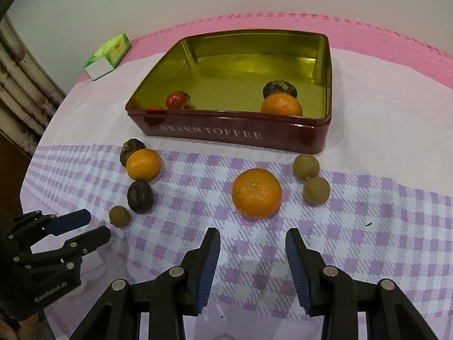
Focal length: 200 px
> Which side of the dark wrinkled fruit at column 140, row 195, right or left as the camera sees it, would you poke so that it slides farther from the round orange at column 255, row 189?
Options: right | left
right
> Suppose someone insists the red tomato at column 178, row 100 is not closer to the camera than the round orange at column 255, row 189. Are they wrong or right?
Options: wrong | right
right
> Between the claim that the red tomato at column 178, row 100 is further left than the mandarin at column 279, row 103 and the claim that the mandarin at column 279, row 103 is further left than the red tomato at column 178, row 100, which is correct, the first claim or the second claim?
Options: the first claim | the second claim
the first claim
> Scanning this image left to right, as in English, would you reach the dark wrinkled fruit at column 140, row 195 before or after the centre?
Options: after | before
before
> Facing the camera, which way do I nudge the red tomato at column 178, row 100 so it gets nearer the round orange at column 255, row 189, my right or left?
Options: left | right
left
